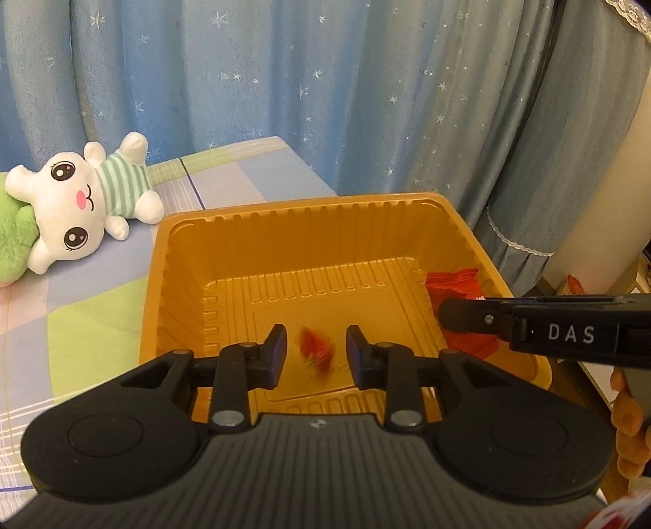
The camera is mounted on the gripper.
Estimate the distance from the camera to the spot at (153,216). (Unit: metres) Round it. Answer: 0.32 metres
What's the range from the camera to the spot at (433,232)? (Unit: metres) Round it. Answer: 0.29 metres
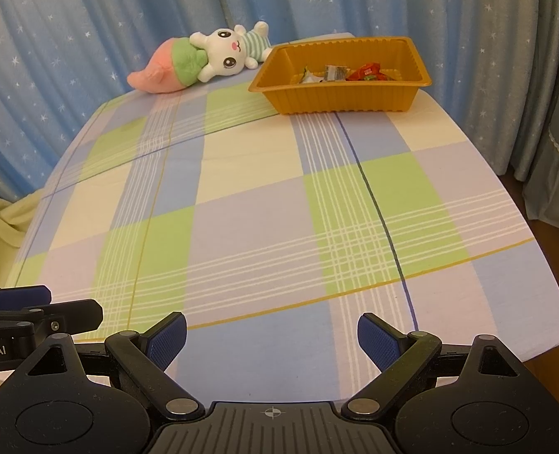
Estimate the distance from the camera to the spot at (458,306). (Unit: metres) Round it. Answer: 0.24 metres
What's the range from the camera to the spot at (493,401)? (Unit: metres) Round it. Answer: 0.05 metres
